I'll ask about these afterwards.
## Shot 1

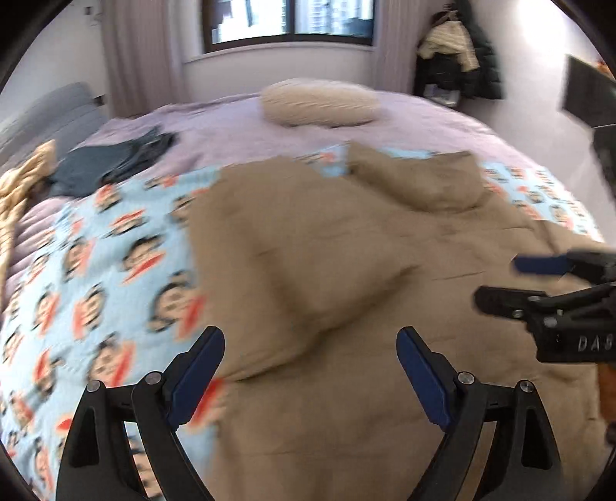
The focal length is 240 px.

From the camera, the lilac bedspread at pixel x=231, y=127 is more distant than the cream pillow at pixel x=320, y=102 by 9.4 cm.
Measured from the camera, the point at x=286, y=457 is 11.6 cm away.
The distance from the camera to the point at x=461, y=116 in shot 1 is 77.3 cm.
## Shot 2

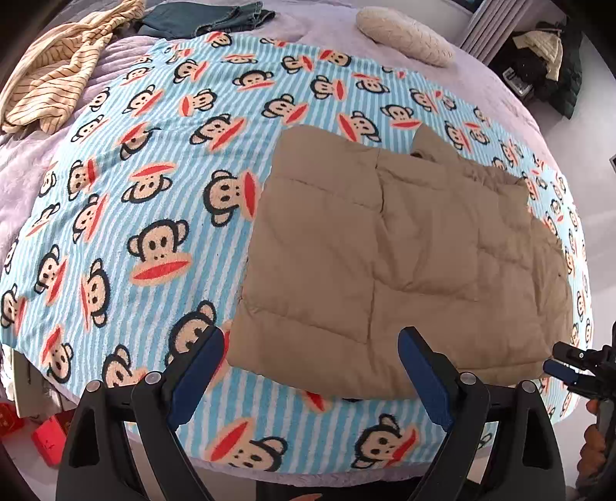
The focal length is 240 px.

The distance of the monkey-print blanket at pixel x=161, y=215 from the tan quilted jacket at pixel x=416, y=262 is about 27.6 cm.
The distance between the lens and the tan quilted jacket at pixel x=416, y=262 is 20.2 cm.
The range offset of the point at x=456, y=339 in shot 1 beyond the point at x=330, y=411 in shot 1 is 2.8 cm.
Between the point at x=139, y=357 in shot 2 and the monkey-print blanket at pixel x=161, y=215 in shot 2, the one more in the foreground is the point at x=139, y=357 in shot 2.
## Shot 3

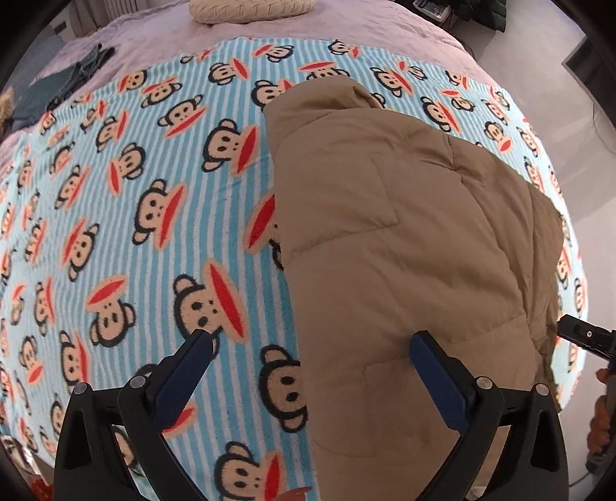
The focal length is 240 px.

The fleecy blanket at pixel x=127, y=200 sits 21.6 cm from the camera.
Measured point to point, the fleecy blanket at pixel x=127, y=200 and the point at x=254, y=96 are 21.6 cm apart.
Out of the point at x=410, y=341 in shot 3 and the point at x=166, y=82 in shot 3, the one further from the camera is the point at x=166, y=82 in shot 3.
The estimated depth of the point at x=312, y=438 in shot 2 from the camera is 17.7 cm.
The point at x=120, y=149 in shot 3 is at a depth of 23.6 cm.
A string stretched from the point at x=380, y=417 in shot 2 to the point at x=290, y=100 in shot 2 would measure 45.9 cm.
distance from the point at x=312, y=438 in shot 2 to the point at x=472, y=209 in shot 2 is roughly 28.8 cm
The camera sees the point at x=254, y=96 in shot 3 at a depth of 26.5 cm.
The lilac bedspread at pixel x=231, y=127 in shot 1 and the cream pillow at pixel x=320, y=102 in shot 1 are 27.5 cm apart.
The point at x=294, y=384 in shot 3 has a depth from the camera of 18.8 cm.
